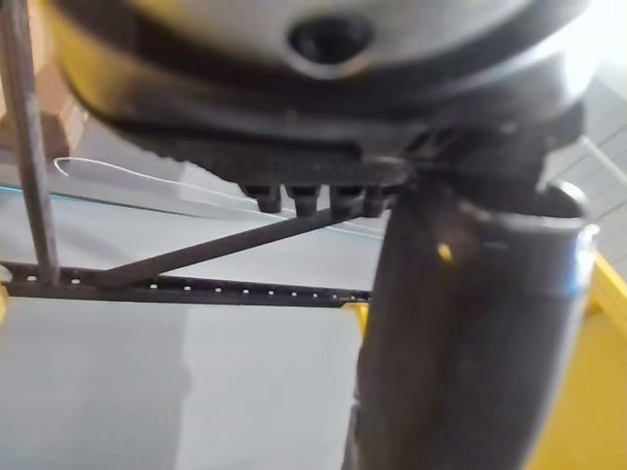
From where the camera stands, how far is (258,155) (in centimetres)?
6.0

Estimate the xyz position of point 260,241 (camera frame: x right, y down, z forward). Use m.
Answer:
(-0.103, -0.014, 0.452)

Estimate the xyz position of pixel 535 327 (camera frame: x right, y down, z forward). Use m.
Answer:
(0.031, 0.011, 0.043)

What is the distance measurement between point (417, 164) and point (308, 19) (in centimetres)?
2.9

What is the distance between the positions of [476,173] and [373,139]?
1.8 centimetres

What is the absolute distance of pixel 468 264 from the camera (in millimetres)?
45

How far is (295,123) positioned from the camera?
0.162ft

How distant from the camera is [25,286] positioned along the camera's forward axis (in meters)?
0.489

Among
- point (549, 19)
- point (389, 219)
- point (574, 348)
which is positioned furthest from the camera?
point (574, 348)

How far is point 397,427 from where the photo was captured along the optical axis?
6.3 cm

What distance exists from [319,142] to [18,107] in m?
0.383

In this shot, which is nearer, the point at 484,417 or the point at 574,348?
the point at 484,417

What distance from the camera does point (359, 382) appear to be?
78 mm

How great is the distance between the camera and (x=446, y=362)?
0.051 meters

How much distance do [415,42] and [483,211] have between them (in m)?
0.026

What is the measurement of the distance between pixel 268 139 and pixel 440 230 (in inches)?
1.36

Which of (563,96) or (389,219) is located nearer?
(563,96)

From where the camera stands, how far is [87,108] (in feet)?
0.160

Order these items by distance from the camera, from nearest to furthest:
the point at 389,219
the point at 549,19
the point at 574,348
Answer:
the point at 549,19 < the point at 389,219 < the point at 574,348

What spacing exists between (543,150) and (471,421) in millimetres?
47

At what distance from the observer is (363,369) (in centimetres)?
7.4

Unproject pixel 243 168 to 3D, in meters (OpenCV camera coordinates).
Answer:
(-0.019, -0.019, 0.068)
